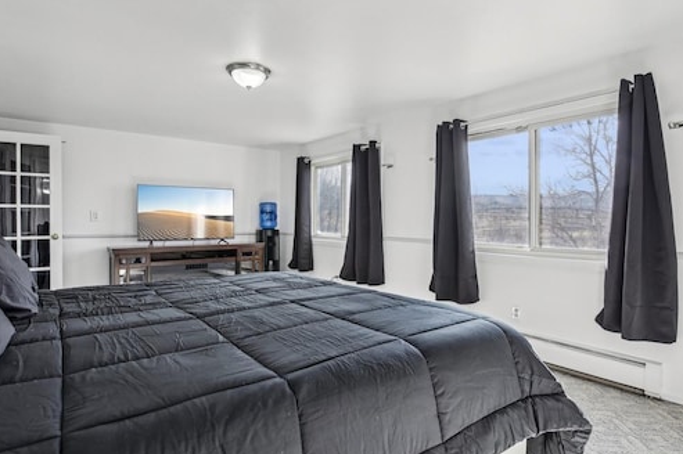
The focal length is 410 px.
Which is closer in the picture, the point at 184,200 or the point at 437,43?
the point at 437,43

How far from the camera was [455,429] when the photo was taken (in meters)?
1.44

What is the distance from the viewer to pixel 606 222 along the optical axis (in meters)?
2.91

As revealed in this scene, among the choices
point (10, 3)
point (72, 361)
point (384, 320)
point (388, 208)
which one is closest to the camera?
point (72, 361)

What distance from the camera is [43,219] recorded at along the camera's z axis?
14.9ft

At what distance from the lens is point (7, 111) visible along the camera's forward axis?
14.2 feet

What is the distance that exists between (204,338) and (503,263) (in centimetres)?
271

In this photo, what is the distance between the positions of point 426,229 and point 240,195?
3130 millimetres

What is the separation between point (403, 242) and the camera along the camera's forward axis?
4380 millimetres

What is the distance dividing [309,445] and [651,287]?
7.94 feet

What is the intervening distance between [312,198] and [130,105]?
2565mm

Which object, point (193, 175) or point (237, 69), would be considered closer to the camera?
point (237, 69)

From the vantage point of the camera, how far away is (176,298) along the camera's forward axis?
226 centimetres

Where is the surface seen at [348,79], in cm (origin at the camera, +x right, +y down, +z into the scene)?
(6, -117, 329)

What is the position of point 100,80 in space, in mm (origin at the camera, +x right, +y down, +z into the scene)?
(-1918, -1169, 3404)

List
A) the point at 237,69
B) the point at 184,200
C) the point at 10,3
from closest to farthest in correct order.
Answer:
1. the point at 10,3
2. the point at 237,69
3. the point at 184,200

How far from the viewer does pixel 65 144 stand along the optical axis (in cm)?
493

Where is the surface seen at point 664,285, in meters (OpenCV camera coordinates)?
(1.97, 0.36, 2.44)

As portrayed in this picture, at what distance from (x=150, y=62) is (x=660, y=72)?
3420 millimetres

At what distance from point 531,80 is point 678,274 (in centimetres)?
172

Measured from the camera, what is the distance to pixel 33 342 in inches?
57.5

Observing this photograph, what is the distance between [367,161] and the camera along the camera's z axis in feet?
15.5
